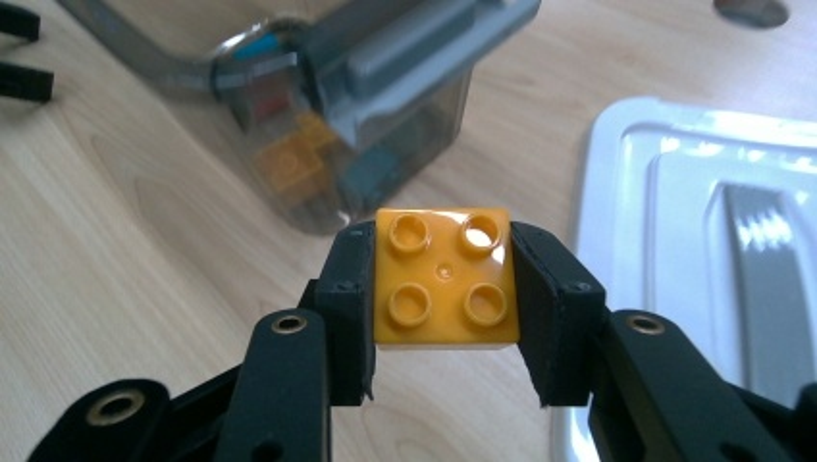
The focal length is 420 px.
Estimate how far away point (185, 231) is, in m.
0.241
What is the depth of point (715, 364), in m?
0.180
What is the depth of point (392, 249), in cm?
9.8
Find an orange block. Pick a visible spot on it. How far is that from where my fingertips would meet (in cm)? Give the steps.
Where the fingertips would meet: at (440, 262), depth: about 11.2 cm
Orange block: at (444, 255), depth: about 9.7 cm
Ahead = object depth - fingertip depth = 9.7 - 11.2 = -1.5 cm
Right of the fingertips: about 0.0 cm
Down from the fingertips: about -0.3 cm
Straight-line distance = sqrt(ahead^2 + right^2 + down^2) = sqrt((-1.5)^2 + 0.0^2 + (-0.3)^2) = 1.5 cm
